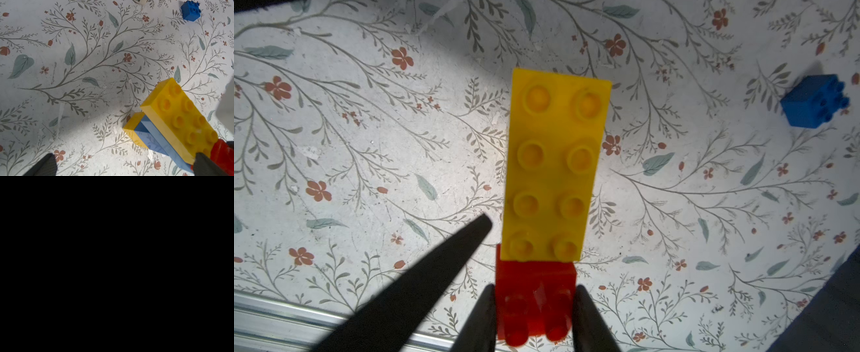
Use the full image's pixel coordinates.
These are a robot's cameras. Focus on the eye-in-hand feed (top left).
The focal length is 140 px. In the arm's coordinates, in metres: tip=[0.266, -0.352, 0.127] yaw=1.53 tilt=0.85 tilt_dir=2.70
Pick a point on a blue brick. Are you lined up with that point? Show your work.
Blue brick: at (190, 11)
Going straight down, the gripper lands at: (91, 142)
Offset right in the image ≈ 0.192 m
Offset up in the image ≈ 0.237 m
Image right, in the arm's axes = (cos(yaw), sin(yaw)) = (cos(1.53), sin(1.53)) = (0.041, 0.999)
Image up, in the arm's axes = (-sin(yaw), cos(yaw)) = (-0.999, 0.041)
Move = offset right × image right + offset up × image up = 0.192 × (0.041, 0.999) + 0.237 × (-0.999, 0.041) = (-0.229, 0.202) m
New position = tip + move = (0.266, -0.352) + (-0.229, 0.202) = (0.037, -0.150) m
Length of the move = √((-0.229)² + 0.202²) = 0.305 m
Lined up (within 0.02 m)? 0.305 ≥ 0.02, so no
